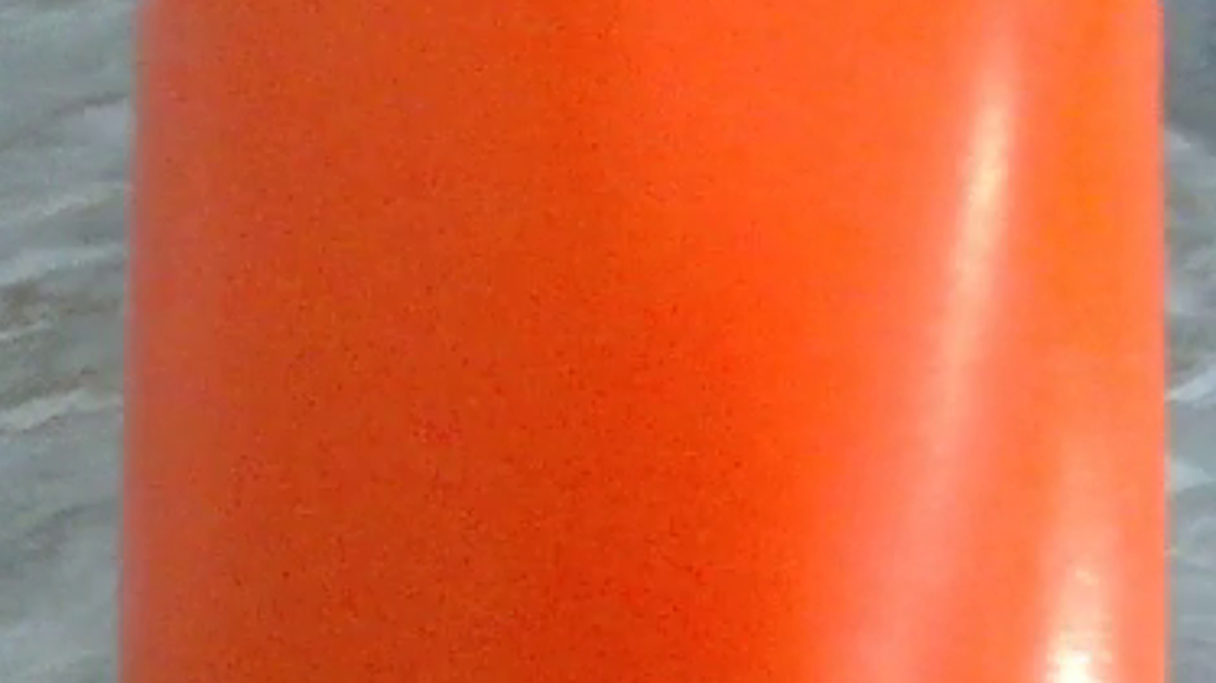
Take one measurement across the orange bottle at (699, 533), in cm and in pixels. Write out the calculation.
Real size ≈ 5.0 cm
Opposite edges: (128, 533), (1162, 533)
Apparent size = 1162 − 128 = 1034 px
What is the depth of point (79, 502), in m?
0.286
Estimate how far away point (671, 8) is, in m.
0.052
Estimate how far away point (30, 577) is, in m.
0.271
